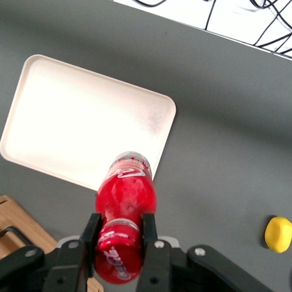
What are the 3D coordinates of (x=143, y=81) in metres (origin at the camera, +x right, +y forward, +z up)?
(-0.007, 0.562, 0.154)

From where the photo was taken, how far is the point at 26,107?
1.814 ft

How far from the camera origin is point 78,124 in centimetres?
55.9

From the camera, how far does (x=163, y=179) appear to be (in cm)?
57.3

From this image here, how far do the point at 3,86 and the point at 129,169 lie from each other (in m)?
0.52

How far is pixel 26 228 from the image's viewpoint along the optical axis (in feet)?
1.68

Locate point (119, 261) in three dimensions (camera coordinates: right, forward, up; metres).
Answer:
(-0.013, 0.114, -0.057)

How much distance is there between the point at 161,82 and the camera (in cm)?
56.3

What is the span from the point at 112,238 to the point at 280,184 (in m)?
0.58

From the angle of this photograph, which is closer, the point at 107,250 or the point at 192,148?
the point at 107,250

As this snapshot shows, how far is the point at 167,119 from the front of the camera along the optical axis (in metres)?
0.57

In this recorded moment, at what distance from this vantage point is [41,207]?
56.4cm

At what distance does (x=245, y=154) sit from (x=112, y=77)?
14.62 inches

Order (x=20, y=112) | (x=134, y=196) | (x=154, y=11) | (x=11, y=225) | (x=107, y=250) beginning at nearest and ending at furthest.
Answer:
1. (x=107, y=250)
2. (x=134, y=196)
3. (x=11, y=225)
4. (x=20, y=112)
5. (x=154, y=11)

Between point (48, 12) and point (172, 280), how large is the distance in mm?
642

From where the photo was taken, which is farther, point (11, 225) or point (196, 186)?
point (196, 186)

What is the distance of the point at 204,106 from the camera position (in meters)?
0.57

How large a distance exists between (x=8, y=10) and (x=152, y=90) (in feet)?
1.30

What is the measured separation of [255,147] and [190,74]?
238 millimetres

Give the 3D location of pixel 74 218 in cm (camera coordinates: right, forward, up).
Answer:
(-17.8, 56.8, -17.9)

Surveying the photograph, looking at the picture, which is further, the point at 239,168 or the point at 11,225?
the point at 239,168

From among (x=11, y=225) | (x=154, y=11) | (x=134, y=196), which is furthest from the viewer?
(x=154, y=11)

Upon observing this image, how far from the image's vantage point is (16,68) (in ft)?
1.80
